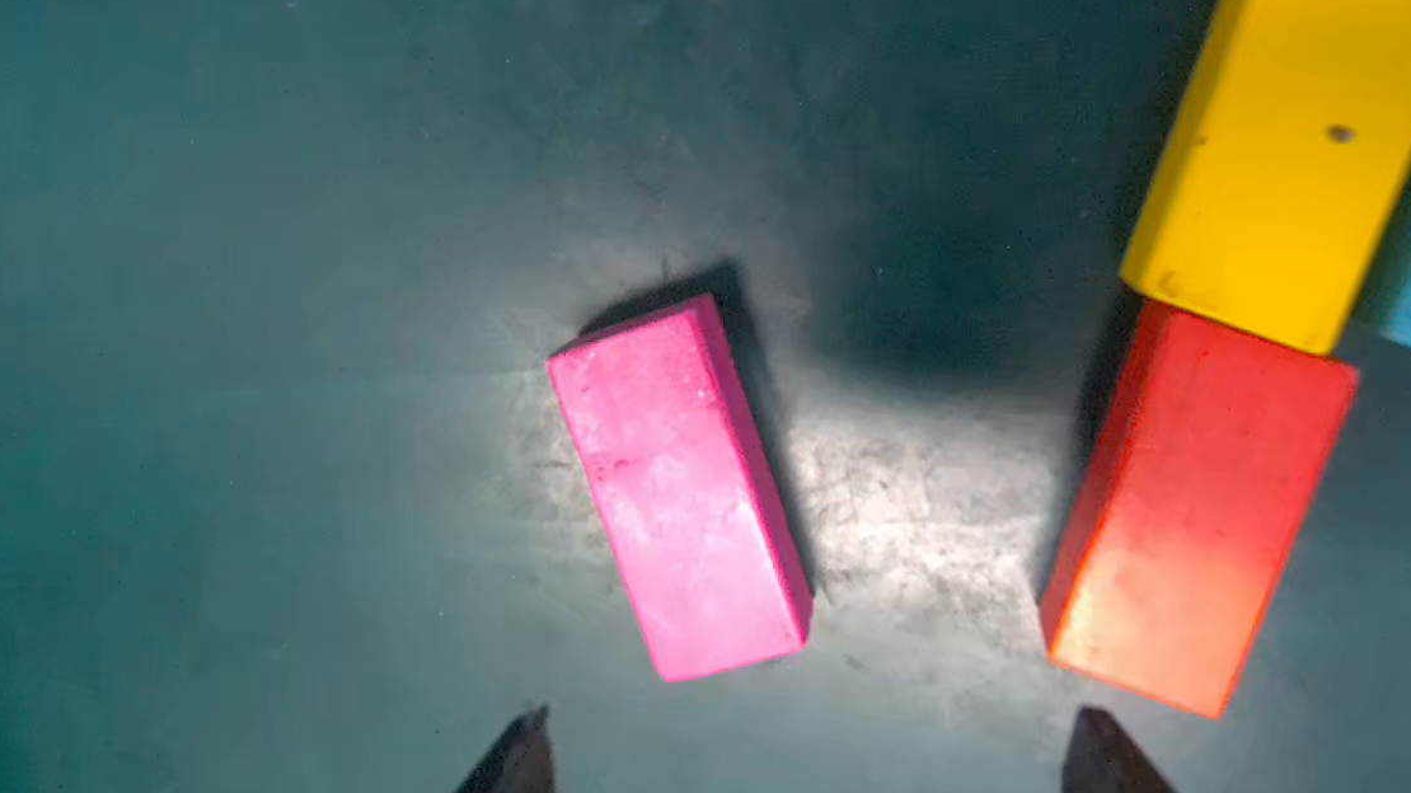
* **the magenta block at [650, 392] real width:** 3.1 cm
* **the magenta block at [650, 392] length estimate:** 6.0 cm
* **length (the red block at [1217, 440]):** 5.8 cm
